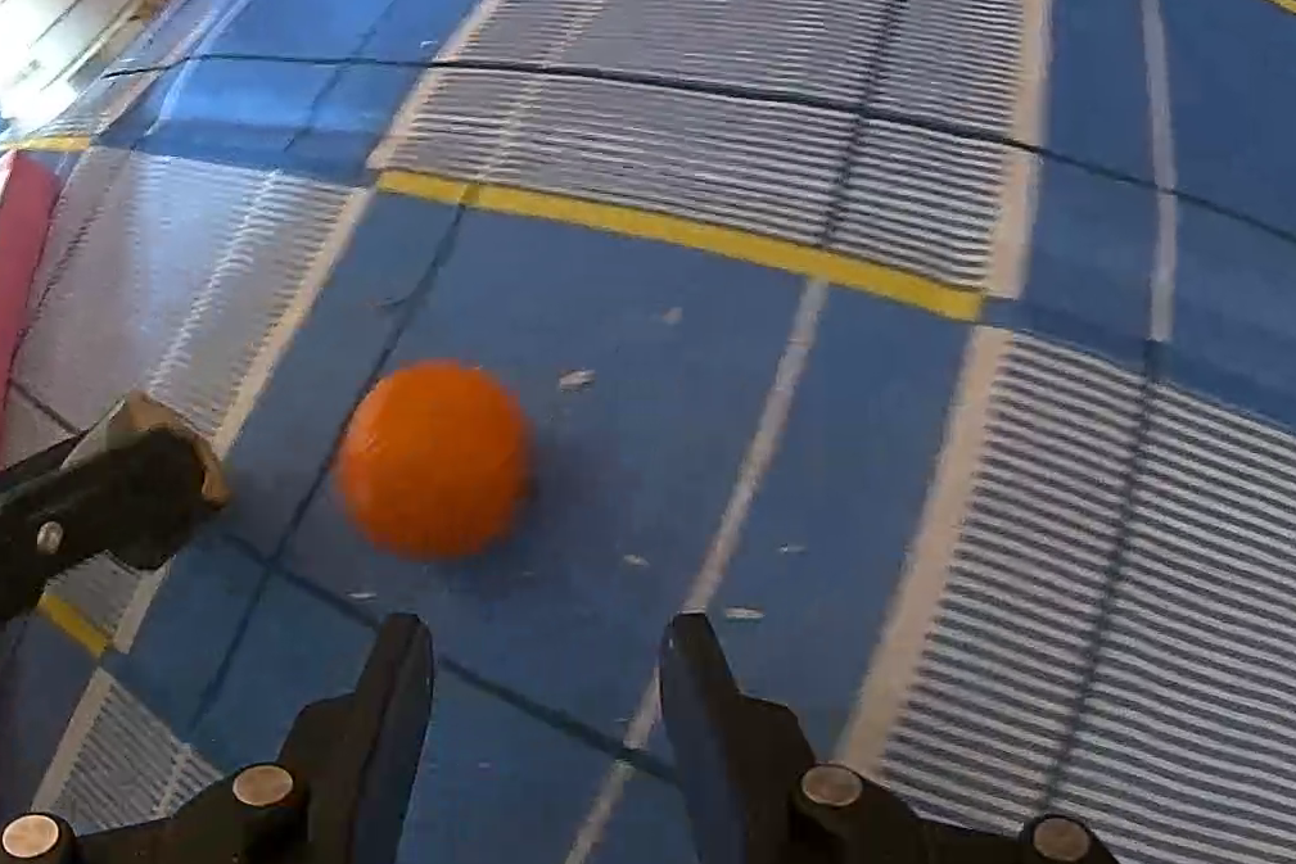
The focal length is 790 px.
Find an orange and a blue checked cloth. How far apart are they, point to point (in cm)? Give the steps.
Orange: at (436, 451), depth ≈ 14.1 cm
Blue checked cloth: at (1035, 284), depth ≈ 14.4 cm
Gap in the image plane ≈ 12.9 cm
Depth gap = 14.4 - 14.1 = 0.3 cm
Total distance = √(gap in the image plane² + depth gap²) = √(12.9² + 0.3²) = 12.9 cm
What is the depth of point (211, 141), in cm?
26.1
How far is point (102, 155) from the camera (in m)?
0.29
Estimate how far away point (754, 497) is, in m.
0.15
